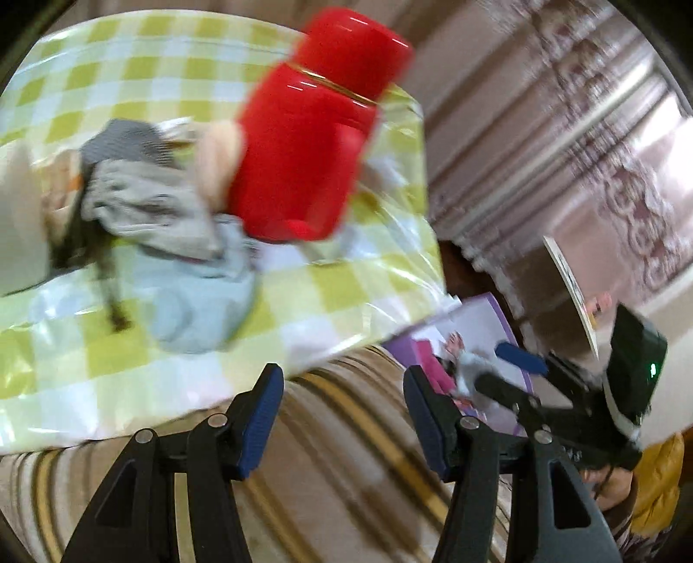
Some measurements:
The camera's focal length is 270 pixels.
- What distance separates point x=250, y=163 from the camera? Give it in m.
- 0.192 metres
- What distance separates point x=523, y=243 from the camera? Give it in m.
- 1.447 metres
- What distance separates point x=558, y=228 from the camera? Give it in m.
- 1.258 metres
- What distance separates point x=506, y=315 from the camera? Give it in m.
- 1.751 metres
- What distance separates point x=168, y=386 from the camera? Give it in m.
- 0.160 metres
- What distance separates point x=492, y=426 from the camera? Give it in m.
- 0.411 metres
